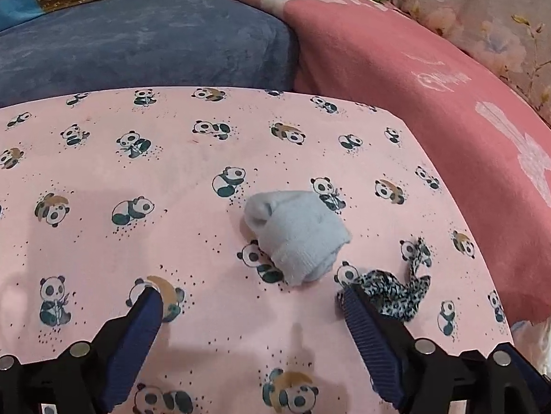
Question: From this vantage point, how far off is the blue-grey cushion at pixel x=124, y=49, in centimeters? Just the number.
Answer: 37.7

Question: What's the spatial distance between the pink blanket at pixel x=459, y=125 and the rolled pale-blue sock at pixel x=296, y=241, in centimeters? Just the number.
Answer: 36.1

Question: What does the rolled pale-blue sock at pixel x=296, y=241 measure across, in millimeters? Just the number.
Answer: 49

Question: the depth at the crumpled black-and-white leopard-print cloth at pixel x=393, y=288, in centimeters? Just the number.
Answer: 17.7

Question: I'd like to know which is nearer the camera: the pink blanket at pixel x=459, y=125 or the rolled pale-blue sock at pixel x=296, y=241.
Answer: rolled pale-blue sock

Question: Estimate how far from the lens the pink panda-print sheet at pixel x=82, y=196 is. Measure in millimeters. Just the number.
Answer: 201

